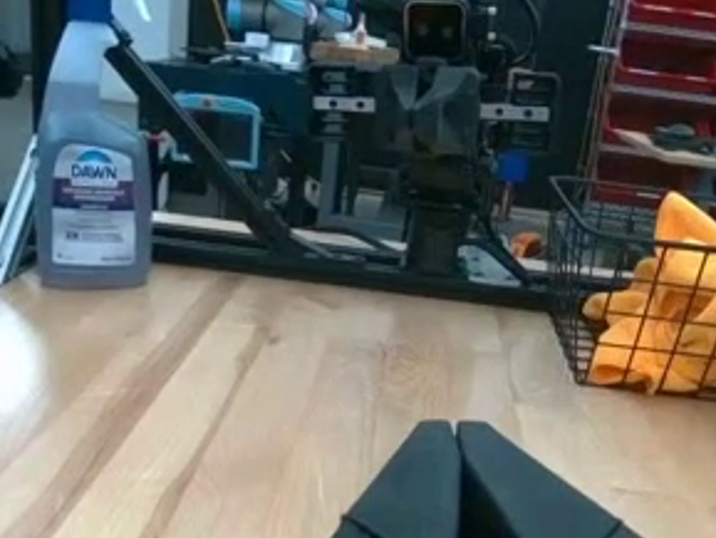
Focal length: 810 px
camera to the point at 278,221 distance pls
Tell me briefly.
Approximately 77.3 cm.
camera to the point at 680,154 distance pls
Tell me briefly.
Approximately 306.3 cm.
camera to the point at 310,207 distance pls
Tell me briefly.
Approximately 305.9 cm.
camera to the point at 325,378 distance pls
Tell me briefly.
Approximately 56.6 cm.
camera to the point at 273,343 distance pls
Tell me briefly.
Approximately 61.6 cm.
